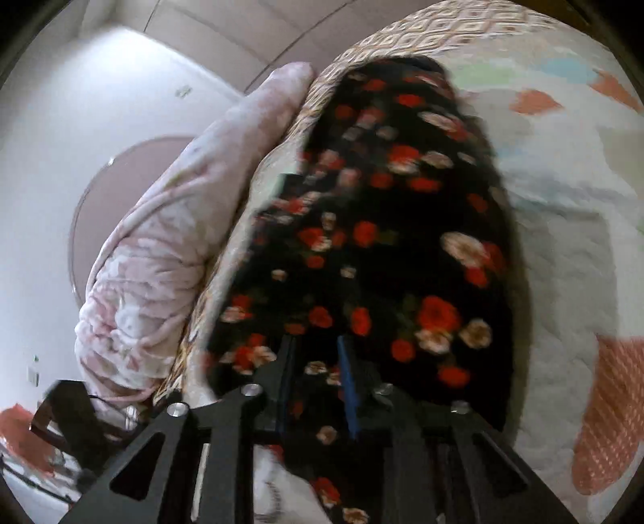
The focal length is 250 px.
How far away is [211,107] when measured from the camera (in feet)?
4.992

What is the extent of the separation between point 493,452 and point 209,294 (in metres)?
0.535

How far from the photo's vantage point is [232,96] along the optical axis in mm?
1678

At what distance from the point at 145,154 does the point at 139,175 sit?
0.550 feet

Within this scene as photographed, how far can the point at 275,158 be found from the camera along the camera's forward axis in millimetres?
569

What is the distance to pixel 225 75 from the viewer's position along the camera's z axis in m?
1.534

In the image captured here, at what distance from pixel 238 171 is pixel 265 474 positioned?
2.021 ft

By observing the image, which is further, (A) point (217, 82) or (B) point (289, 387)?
(A) point (217, 82)

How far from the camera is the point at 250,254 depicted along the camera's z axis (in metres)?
0.174

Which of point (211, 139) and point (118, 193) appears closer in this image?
point (211, 139)

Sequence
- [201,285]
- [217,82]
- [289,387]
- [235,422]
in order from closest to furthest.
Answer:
1. [235,422]
2. [289,387]
3. [201,285]
4. [217,82]

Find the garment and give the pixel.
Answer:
(382, 242)

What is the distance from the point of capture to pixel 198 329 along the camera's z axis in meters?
0.461

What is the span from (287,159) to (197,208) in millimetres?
235

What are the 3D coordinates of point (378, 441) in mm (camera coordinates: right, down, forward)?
(19, 51, 63)

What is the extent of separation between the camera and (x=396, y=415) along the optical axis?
0.066m

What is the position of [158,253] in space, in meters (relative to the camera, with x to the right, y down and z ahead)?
(-0.353, -0.053, 0.464)

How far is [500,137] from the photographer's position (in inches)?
5.87
